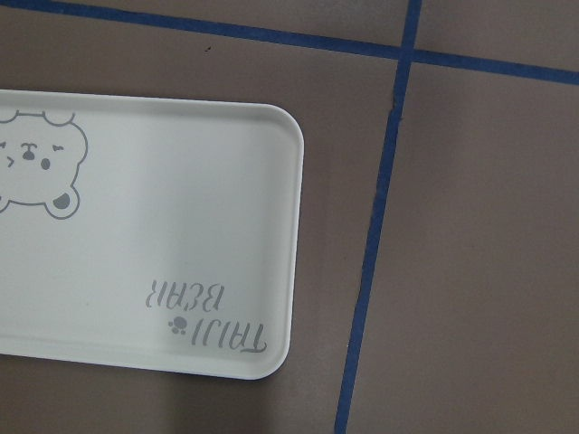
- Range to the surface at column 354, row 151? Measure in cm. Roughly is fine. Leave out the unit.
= 34
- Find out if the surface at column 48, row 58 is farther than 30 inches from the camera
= no
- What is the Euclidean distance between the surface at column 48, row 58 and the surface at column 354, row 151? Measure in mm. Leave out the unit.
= 269
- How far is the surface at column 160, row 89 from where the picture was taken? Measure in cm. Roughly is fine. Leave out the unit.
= 35
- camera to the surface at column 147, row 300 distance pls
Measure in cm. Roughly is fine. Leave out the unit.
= 35
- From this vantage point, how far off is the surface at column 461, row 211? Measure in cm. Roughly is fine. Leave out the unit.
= 34
